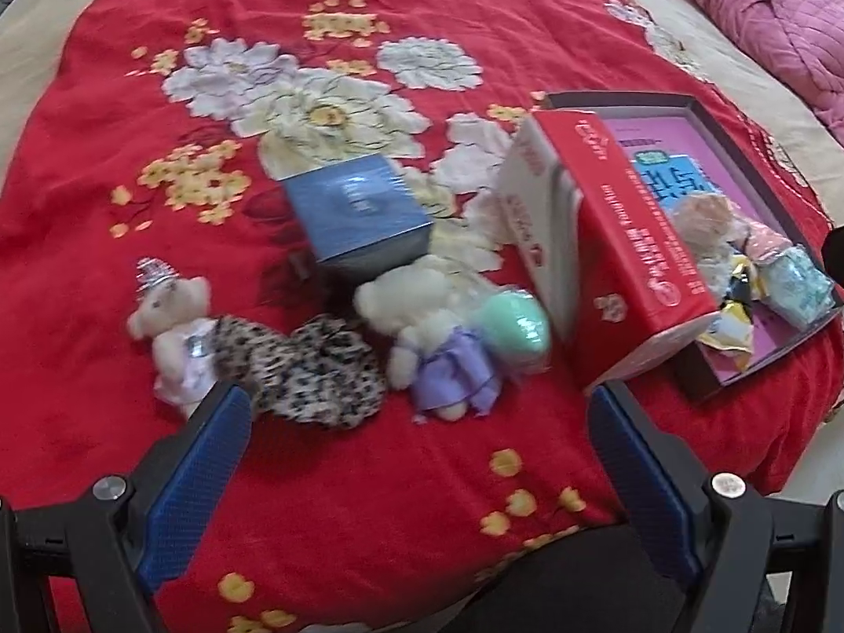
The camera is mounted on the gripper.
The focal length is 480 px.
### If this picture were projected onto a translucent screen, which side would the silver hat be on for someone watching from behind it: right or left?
right

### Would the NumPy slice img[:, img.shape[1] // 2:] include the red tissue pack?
yes

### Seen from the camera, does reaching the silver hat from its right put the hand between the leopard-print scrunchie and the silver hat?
yes

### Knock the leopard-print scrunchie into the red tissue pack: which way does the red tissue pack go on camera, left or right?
right

